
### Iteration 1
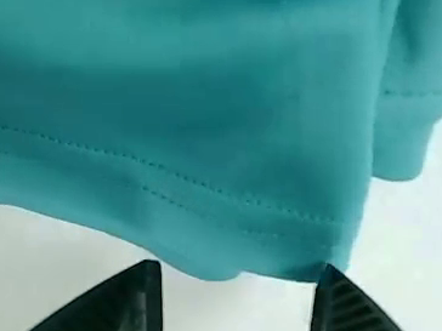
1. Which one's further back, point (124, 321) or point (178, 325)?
point (178, 325)
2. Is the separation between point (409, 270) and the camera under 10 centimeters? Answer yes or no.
no
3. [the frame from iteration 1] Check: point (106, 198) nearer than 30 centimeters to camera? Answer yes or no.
yes
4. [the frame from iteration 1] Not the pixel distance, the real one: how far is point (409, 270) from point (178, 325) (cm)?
6.9 centimeters

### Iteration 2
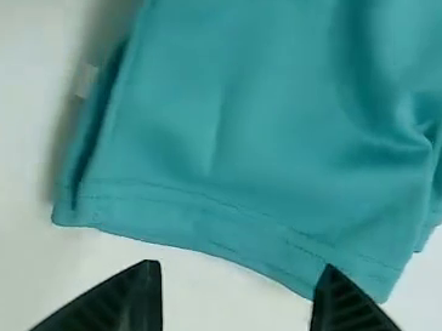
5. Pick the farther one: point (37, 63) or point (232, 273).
point (232, 273)

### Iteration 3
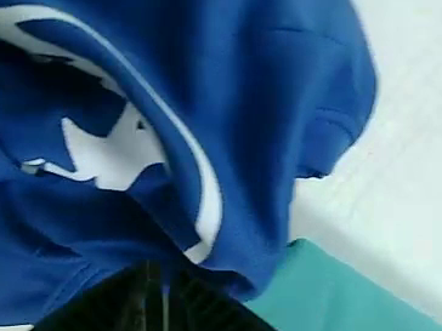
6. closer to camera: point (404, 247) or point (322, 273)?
point (322, 273)
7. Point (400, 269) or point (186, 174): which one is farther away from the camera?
point (400, 269)
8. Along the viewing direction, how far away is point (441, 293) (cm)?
22.4 centimeters
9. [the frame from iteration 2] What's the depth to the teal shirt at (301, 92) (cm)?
22.3 centimeters

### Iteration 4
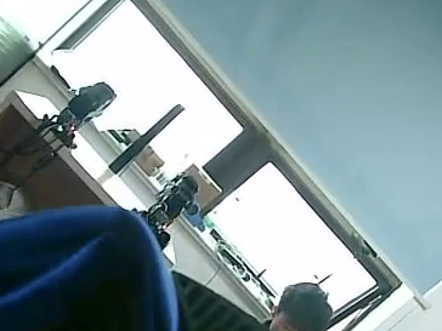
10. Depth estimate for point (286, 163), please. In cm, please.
262.1 centimeters
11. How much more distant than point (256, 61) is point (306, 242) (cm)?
45.2 centimeters
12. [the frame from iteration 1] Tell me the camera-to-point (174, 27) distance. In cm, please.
11.7 centimeters
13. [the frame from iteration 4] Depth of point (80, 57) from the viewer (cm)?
255.4 centimeters
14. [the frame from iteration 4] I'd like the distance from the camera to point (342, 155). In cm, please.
242.5 centimeters
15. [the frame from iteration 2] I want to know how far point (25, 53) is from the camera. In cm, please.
21.1 centimeters
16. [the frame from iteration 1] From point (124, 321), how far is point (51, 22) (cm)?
6.5 centimeters
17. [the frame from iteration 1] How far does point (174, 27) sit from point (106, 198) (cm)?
4.6 centimeters
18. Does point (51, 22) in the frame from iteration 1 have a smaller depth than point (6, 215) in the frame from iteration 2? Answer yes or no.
yes
